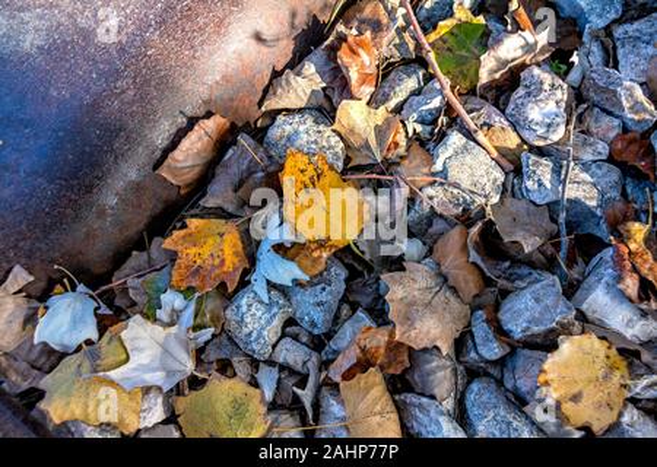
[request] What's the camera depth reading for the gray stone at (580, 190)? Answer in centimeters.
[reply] 55.2cm
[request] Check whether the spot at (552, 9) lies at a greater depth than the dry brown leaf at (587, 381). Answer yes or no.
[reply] Yes
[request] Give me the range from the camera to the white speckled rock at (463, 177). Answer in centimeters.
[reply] 55.1cm
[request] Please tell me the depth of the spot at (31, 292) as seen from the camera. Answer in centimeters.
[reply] 53.8cm
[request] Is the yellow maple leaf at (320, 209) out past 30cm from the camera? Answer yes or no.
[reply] Yes
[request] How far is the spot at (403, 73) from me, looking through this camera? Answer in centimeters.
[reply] 57.9cm
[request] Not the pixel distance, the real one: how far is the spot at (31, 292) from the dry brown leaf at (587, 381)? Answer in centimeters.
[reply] 29.6cm
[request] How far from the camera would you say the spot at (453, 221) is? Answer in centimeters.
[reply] 54.5cm
